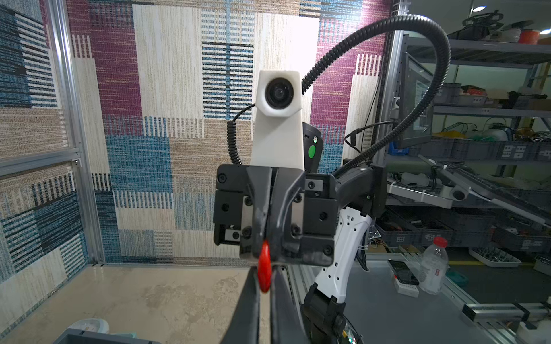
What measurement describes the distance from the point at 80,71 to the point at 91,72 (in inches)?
1.30

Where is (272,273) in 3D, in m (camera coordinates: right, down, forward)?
(0.002, 0.044, 0.085)

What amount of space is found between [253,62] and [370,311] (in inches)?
30.67

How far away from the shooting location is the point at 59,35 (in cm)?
56.0

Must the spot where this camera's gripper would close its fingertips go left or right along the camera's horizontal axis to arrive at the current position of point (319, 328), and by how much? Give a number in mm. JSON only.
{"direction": "right", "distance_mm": 115}

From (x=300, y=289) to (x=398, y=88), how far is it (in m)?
0.69

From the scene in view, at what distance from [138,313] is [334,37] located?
939 millimetres

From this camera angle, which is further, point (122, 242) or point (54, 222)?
point (122, 242)

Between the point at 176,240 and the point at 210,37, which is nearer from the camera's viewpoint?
the point at 210,37

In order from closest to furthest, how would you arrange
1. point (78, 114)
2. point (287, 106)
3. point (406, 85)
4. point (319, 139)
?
point (287, 106)
point (319, 139)
point (406, 85)
point (78, 114)

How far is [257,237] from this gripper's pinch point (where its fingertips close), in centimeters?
1.9

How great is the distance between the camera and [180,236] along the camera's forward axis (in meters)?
0.73

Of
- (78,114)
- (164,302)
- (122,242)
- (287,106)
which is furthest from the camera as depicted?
(122,242)

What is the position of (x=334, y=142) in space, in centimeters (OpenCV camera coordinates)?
(23.7, -8.0, 67.2)

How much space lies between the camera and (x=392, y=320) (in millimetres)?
539

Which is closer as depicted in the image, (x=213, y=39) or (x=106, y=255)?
(x=213, y=39)

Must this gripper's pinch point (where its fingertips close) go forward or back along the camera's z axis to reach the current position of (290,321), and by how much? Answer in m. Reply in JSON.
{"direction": "back", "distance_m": 0.033}

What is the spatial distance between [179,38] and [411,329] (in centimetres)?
101.1

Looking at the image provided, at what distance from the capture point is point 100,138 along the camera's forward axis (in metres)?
0.64

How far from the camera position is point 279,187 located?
0.13 meters

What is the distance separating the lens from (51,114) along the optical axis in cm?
56.7

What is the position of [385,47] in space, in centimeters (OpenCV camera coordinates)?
(37.6, -35.3, 60.8)

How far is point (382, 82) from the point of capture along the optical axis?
24.61 inches

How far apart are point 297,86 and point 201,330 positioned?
596mm

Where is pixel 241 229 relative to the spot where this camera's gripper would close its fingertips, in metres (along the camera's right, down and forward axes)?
(-0.020, -0.004, 0.058)

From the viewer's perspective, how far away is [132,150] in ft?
2.14

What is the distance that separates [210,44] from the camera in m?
0.58
